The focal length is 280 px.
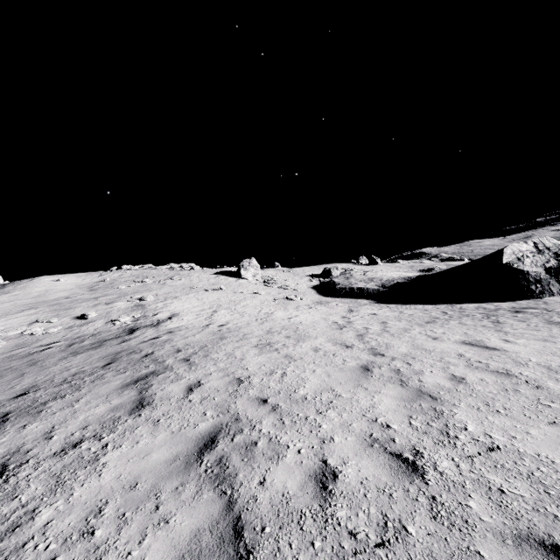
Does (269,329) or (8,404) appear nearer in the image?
(8,404)

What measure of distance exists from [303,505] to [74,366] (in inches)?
389

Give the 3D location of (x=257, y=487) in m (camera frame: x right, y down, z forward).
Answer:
(-0.27, 2.50, 3.37)

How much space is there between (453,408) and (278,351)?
5364 mm

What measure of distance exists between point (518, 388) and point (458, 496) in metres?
3.56

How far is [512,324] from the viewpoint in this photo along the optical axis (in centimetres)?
1211

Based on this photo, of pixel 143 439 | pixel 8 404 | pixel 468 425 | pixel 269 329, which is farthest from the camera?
pixel 269 329

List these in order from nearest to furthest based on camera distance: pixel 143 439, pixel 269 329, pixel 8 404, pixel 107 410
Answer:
1. pixel 143 439
2. pixel 107 410
3. pixel 8 404
4. pixel 269 329

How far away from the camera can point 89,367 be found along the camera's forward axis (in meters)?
9.26

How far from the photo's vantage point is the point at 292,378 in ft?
21.8

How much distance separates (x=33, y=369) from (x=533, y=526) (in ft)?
43.5

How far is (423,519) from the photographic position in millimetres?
2732

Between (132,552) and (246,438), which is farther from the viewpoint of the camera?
(246,438)

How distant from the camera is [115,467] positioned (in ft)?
13.2

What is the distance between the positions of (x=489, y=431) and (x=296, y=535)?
10.3 ft

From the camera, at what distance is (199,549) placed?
2693 millimetres

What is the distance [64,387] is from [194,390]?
408 cm

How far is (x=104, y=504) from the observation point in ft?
11.1

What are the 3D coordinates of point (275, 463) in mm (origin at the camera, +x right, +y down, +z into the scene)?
(-64, 2455, 3750)

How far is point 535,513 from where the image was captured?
266cm

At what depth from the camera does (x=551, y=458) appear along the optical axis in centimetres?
338

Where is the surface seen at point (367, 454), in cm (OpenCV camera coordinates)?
(115, 231, 371)

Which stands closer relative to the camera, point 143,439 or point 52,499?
point 52,499
